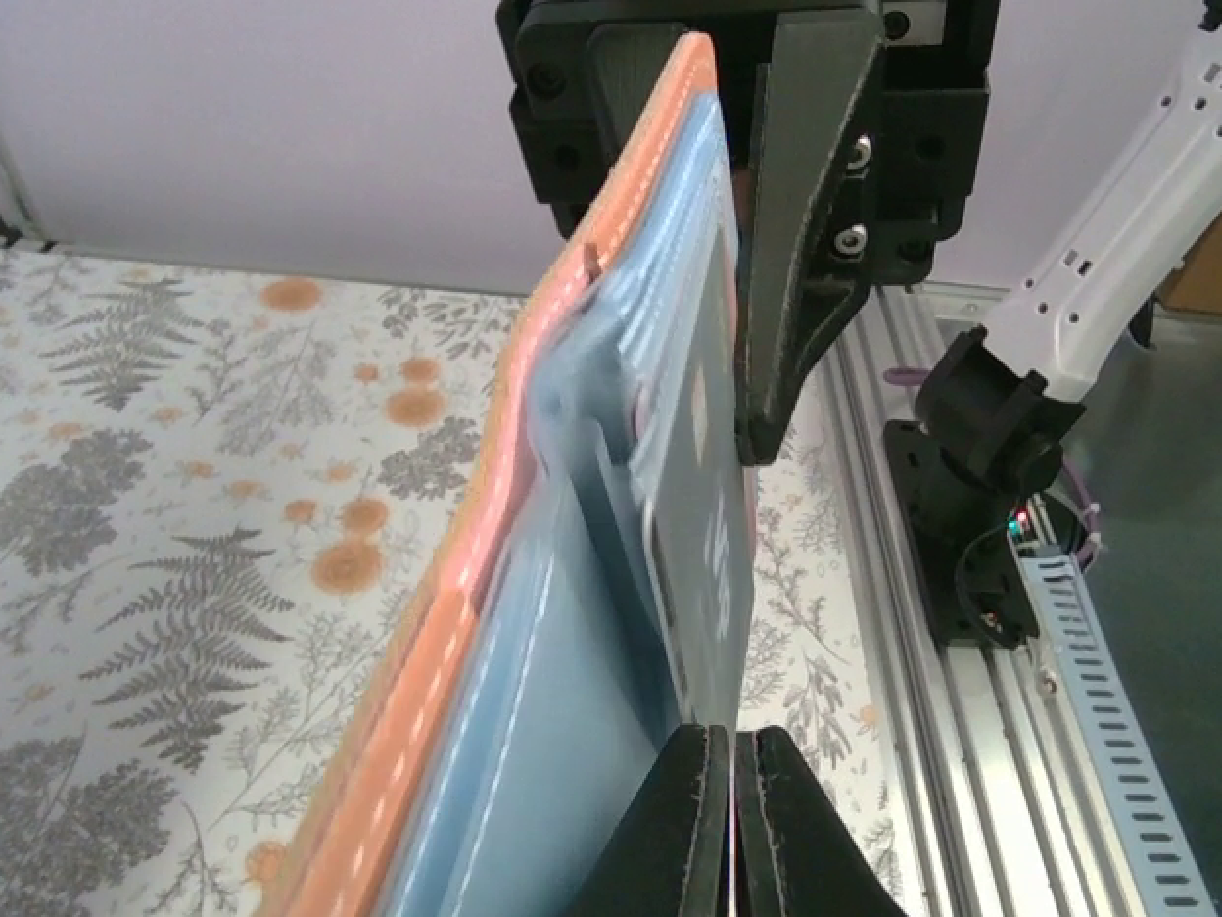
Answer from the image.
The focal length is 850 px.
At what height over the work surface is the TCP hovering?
~0.344 meters.
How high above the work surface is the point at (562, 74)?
~0.365 meters.
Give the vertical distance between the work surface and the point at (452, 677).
~0.380 meters.
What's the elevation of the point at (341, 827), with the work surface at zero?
~0.380 meters.
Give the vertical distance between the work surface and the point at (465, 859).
~0.374 meters.
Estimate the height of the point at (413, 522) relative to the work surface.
~0.000 meters.
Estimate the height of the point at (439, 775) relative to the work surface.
~0.379 meters.
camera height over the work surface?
~0.436 meters.
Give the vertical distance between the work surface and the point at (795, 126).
~0.374 meters.
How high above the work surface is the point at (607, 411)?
~0.379 meters.
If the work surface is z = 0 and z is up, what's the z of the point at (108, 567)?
~0.000 meters.
